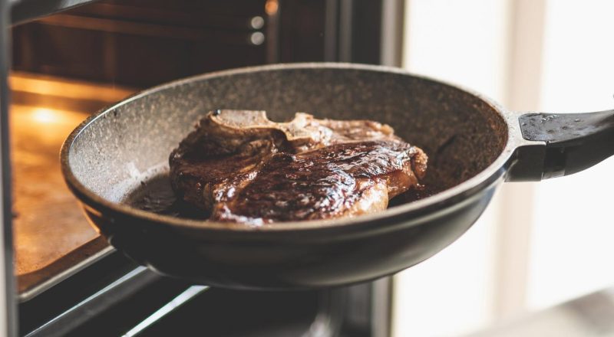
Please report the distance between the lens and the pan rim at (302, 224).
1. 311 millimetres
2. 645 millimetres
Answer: 2.
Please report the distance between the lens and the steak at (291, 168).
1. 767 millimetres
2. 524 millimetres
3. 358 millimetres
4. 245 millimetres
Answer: 1.
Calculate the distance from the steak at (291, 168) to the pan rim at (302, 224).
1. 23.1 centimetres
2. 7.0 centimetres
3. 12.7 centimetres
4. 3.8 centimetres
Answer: 3.
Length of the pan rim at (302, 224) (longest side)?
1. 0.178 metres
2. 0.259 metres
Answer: 2.
